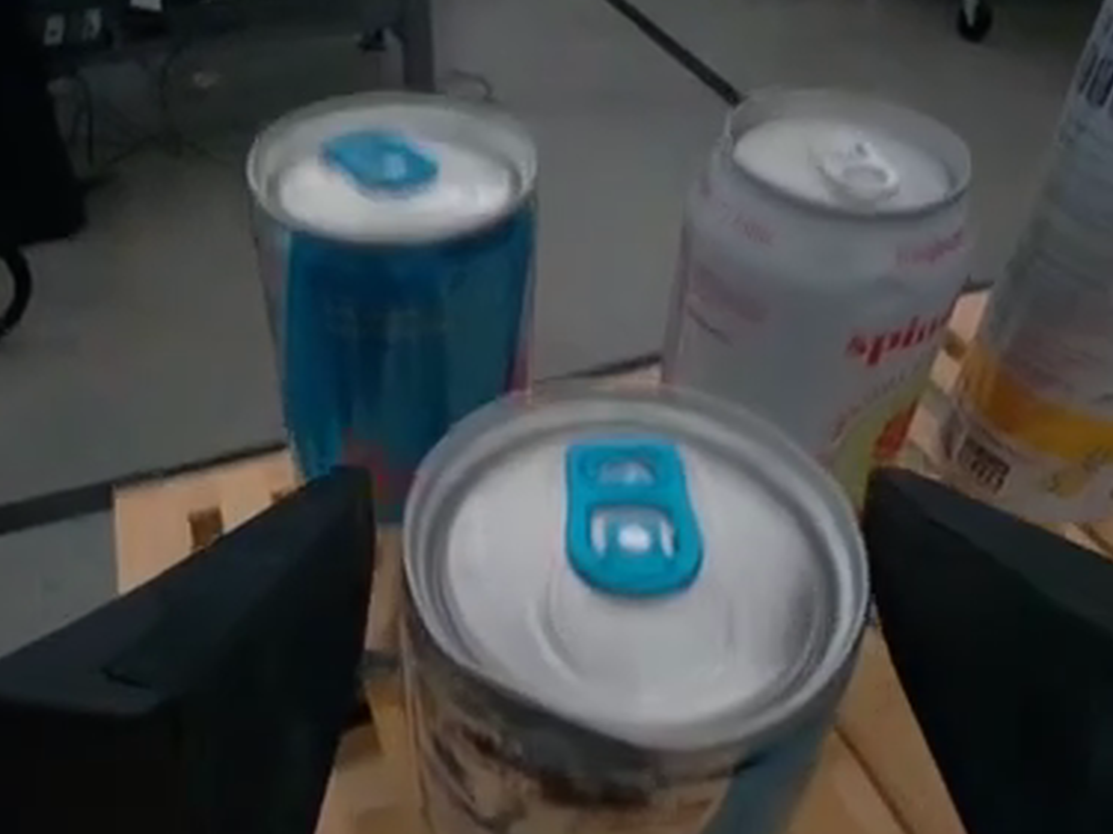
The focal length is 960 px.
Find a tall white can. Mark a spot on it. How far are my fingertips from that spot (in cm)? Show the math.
Where the fingertips would meet: at (638, 521), depth ≈ 11.0 cm
Tall white can: at (823, 227), depth ≈ 19.3 cm
Ahead = object depth - fingertip depth = 19.3 - 11.0 = 8.3 cm
Right of the fingertips ≈ 4.5 cm
Down from the fingertips ≈ -4.5 cm
Distance = sqrt(ahead^2 + right^2 + down^2) = sqrt(8.3^2 + 4.5^2 + (-4.5)^2) = 10.5 cm
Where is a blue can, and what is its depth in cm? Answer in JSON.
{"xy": [396, 170], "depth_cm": 17.0}
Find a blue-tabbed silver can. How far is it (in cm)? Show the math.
Location: (639, 592)
Edges: (405, 632), (859, 632)
Apparent size = 859 - 405 = 454 px
Physical size ≈ 4.6 cm
Distance from the camera = focal length * physical size / apparent size = 960 * 4.6 / 454 = 9.7 cm
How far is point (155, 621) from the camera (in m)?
0.067
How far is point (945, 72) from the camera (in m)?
3.135
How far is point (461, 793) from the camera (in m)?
0.105
